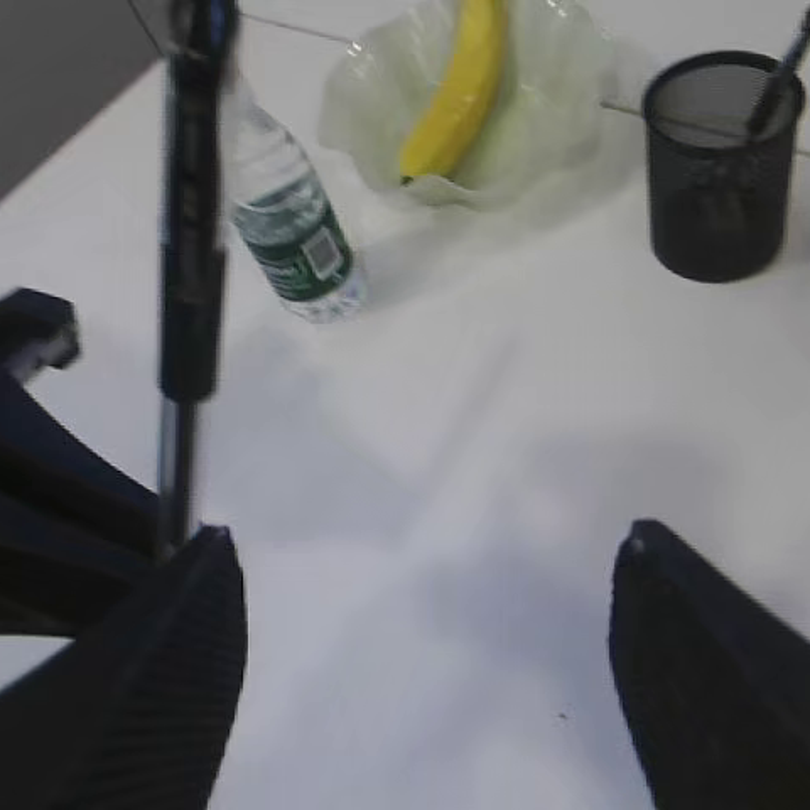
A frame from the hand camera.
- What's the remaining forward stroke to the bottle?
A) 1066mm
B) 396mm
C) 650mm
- B
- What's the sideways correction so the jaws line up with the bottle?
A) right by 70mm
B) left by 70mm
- B
